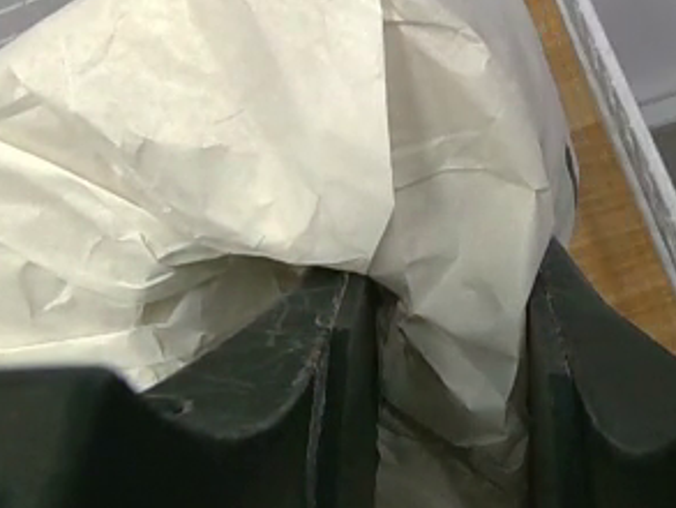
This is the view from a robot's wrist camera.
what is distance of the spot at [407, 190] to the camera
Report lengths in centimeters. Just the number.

11.0

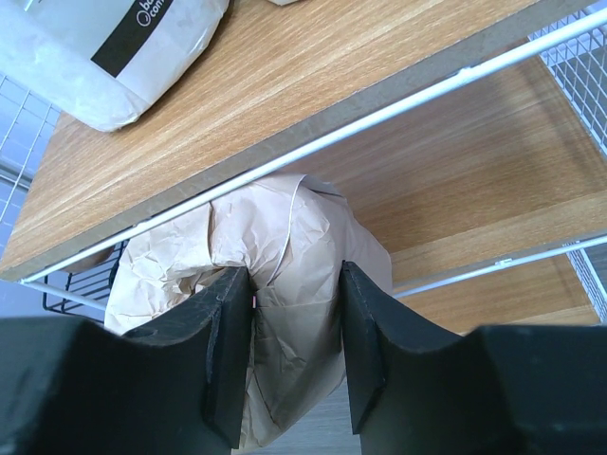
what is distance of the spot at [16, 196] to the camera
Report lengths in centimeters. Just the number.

74.6

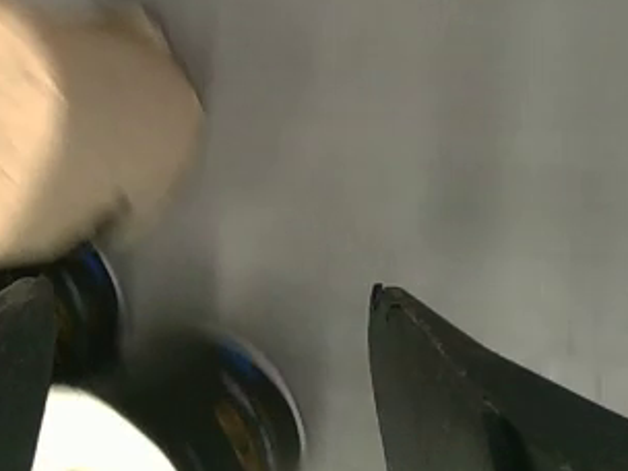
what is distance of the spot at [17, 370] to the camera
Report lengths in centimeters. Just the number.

11.8

